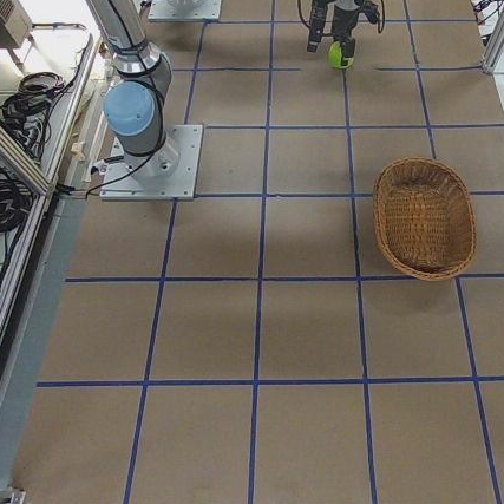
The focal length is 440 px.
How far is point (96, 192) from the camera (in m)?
1.189
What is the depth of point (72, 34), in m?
2.540
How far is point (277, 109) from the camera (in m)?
1.343
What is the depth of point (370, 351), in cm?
97.9
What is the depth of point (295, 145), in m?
1.268
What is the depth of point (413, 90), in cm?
137.7
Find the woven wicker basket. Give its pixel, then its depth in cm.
(425, 215), 112.9 cm
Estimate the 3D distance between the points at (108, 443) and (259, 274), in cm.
46.8
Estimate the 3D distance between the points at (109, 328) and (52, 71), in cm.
196.2
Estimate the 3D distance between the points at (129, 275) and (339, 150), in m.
0.656
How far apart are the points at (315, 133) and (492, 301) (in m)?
0.662
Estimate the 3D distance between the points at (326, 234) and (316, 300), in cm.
17.9
